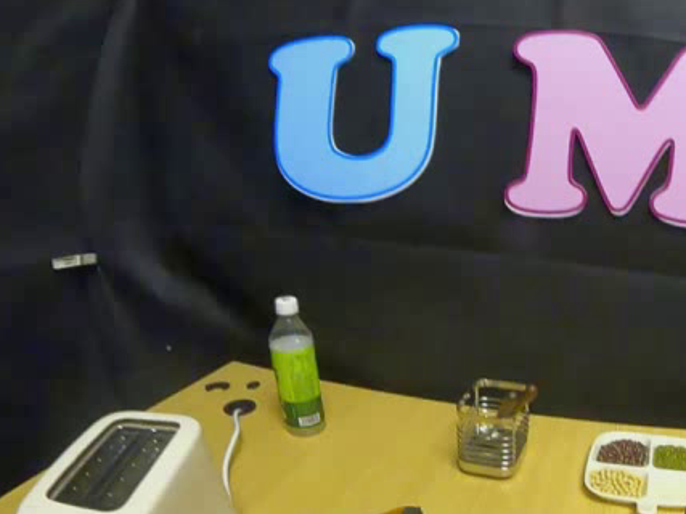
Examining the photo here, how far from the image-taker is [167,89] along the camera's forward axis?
3.273 feet

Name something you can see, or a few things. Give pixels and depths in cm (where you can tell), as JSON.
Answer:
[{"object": "glass jar", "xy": [495, 428]}, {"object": "green bottle", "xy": [296, 367], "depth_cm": 69.7}, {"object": "white toaster", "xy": [130, 506]}]

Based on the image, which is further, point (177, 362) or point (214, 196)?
point (177, 362)

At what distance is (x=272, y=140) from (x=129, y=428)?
23.29 inches

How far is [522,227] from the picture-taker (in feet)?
2.33

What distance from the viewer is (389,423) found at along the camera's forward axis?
2.347 ft

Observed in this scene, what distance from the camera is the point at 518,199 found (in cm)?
70.5

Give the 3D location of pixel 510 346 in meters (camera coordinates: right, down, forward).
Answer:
(0.246, 0.153, 0.745)

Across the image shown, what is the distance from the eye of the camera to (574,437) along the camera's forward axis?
2.001 feet

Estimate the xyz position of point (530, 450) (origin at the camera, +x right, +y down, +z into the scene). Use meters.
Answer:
(0.227, 0.286, 0.601)

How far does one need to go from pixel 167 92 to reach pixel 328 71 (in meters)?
0.39

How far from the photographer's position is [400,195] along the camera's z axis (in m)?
0.79

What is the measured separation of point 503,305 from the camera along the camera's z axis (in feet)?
2.43

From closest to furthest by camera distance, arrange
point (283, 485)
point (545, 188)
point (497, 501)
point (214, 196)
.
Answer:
point (497, 501) < point (283, 485) < point (545, 188) < point (214, 196)

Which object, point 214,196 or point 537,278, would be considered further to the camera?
point 214,196

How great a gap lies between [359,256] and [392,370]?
218mm

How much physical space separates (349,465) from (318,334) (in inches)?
12.68

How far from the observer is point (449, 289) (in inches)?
30.56
